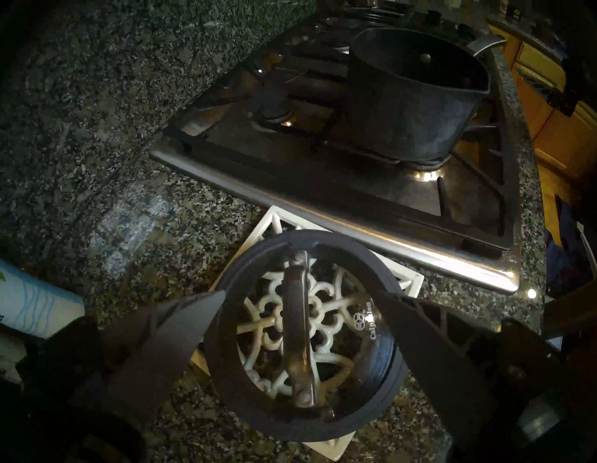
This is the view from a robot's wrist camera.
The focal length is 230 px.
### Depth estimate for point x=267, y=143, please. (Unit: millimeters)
296 millimeters

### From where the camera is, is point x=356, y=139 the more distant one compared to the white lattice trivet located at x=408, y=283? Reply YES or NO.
YES

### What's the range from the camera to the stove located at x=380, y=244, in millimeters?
237 millimeters

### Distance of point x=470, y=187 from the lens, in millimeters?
256 millimeters

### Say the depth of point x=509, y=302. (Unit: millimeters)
197 millimeters

